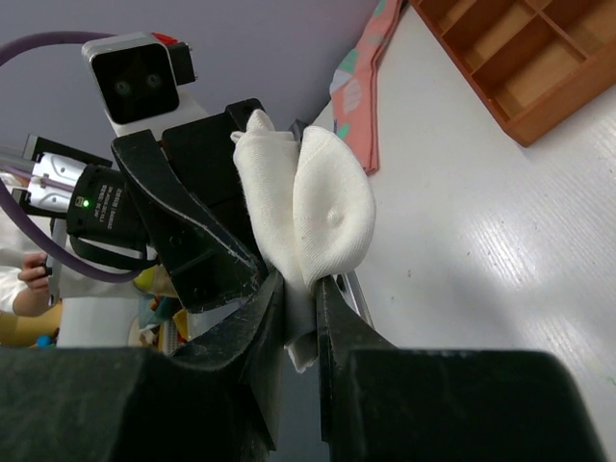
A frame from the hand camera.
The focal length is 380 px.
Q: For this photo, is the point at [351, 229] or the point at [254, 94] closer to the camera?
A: point at [351, 229]
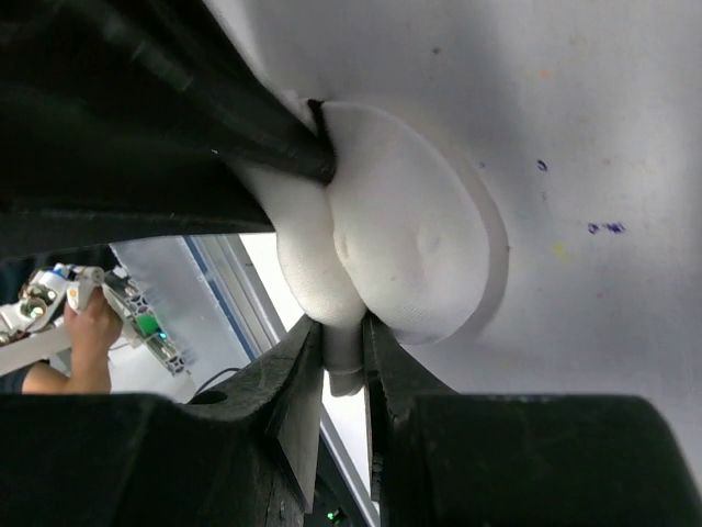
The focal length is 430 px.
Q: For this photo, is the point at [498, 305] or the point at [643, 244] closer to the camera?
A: point at [643, 244]
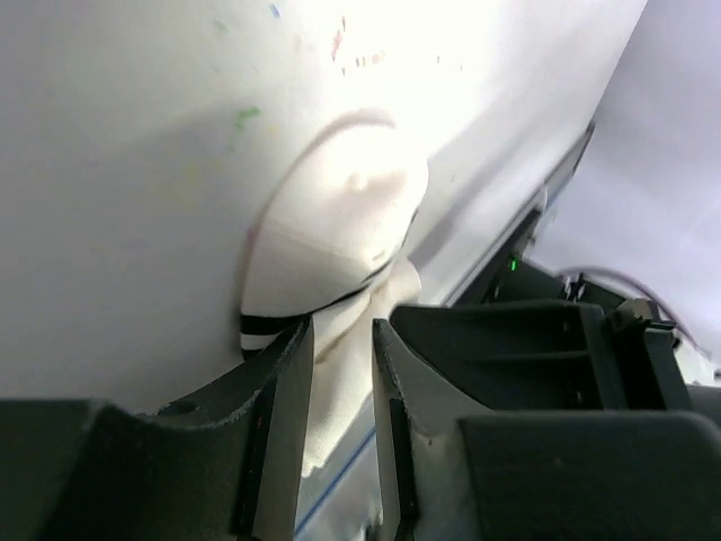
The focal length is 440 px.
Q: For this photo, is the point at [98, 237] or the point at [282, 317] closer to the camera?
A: point at [98, 237]
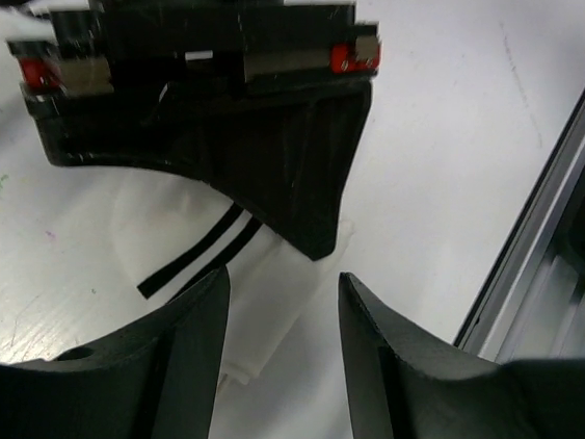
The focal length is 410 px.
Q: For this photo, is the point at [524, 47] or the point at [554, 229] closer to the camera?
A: point at [554, 229]
